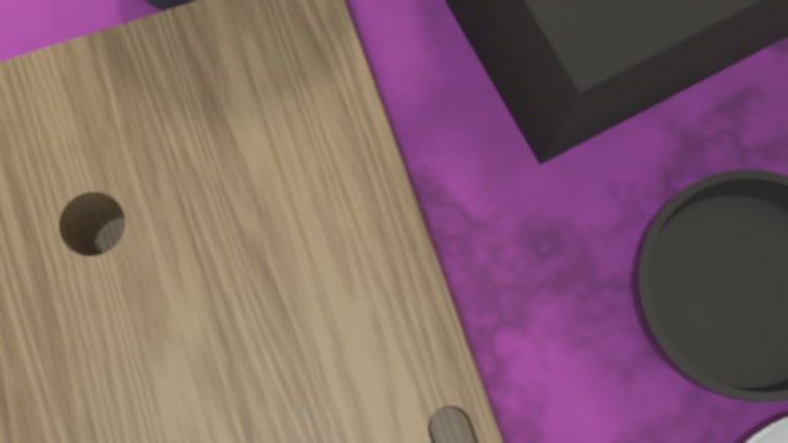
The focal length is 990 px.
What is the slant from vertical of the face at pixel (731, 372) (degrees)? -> 90
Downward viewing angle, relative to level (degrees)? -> 78
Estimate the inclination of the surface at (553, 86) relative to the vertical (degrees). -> 0
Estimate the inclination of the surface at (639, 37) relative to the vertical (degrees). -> 90
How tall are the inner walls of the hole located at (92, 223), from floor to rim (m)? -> 0.03
